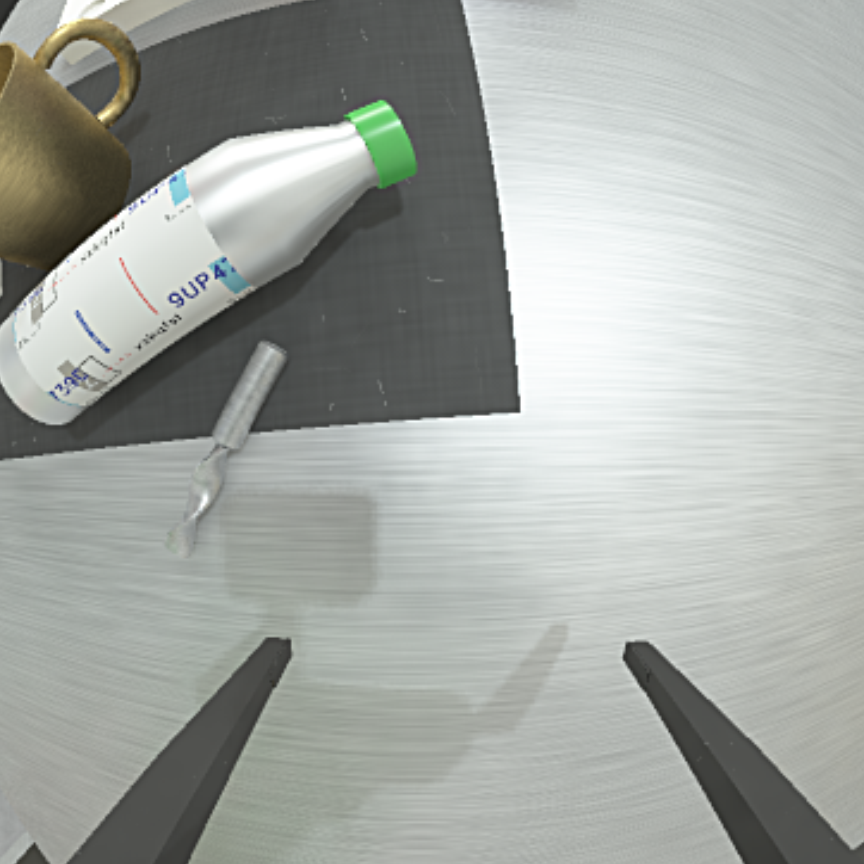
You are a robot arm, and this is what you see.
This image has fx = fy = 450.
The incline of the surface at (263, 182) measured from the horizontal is 30°.
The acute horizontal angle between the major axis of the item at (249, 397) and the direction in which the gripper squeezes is 60°.
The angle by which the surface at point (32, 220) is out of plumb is 2°.
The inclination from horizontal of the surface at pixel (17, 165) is 89°.
